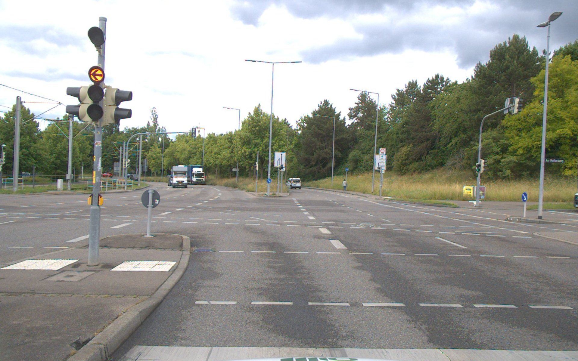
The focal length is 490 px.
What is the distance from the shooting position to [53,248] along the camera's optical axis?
10.0m

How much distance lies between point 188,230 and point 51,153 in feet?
233

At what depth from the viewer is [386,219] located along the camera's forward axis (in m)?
19.7

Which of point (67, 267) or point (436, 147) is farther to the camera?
point (436, 147)

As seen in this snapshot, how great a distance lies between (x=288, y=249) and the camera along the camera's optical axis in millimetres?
10478

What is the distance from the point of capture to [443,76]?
70.8m

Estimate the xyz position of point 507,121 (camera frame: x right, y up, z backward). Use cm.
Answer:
(2223, 552, -5046)

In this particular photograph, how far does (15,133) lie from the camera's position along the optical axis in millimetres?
66530

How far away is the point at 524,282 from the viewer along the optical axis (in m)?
7.42

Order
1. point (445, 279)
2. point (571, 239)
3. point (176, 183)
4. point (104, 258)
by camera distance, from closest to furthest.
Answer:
point (445, 279), point (104, 258), point (571, 239), point (176, 183)

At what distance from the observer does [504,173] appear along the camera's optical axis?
49150 mm

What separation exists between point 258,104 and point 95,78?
185ft

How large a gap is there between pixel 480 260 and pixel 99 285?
22.8ft

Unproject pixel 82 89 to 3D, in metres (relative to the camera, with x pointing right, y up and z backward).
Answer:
(-3.40, 1.36, -7.83)

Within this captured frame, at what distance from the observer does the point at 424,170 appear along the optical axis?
222ft

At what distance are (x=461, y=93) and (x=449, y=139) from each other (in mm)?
10922

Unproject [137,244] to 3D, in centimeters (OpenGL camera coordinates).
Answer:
(-330, -135, -1029)

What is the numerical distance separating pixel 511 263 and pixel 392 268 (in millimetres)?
2504

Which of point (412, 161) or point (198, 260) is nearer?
point (198, 260)

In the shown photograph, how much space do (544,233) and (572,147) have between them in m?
37.6

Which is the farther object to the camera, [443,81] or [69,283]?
[443,81]

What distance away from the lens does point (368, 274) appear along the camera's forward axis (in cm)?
786

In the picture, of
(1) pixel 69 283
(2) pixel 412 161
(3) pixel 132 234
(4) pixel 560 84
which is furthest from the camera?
(2) pixel 412 161
